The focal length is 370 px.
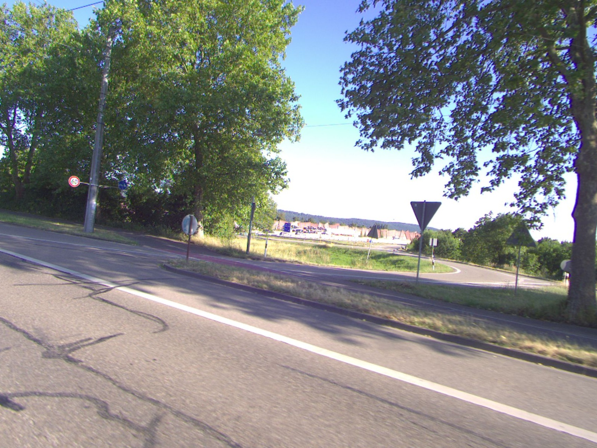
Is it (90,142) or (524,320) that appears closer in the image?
(524,320)

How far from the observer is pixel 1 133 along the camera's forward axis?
32457mm

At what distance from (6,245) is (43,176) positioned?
21.9 meters

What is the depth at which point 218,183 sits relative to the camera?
23.6m

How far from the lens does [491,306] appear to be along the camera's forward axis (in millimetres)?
10510

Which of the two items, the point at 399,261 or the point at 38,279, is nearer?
the point at 38,279

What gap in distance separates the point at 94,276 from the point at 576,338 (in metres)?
10.4

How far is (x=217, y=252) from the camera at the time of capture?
883 inches

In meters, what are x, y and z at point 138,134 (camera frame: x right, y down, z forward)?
(-9.32, -4.98, 21.65)

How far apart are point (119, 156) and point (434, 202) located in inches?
856

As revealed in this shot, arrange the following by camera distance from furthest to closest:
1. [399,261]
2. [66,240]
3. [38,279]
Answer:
[399,261]
[66,240]
[38,279]

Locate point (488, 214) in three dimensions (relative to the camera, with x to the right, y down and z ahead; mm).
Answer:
(35160, -1690, 67968)

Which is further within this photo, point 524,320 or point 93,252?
point 93,252

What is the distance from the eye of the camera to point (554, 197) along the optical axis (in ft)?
40.2

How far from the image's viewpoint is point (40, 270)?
8072 millimetres

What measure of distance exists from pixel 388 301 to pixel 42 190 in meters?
36.5

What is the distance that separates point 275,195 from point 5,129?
26884 mm

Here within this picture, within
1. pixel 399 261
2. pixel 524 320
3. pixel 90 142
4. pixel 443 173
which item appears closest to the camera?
pixel 524 320

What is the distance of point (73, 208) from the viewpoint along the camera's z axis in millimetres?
31933

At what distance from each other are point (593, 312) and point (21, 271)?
13.5 m

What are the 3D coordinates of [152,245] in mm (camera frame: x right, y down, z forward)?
(-8407, 1200, 21274)

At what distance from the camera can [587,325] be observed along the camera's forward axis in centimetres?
908

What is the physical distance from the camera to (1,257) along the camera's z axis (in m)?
9.28
